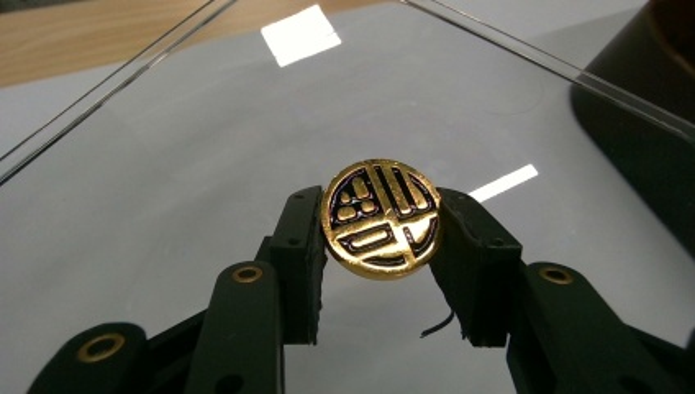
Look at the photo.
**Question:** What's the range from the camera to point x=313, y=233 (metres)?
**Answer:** 0.080 m.

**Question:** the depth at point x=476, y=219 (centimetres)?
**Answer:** 8.0 cm.

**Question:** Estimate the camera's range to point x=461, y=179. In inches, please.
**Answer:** 8.0 in.

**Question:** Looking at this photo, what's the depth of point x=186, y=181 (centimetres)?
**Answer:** 18.2 cm.

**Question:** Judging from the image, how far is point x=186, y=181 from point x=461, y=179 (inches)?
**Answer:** 5.9 in.

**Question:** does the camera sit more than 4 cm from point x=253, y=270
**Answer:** Yes.

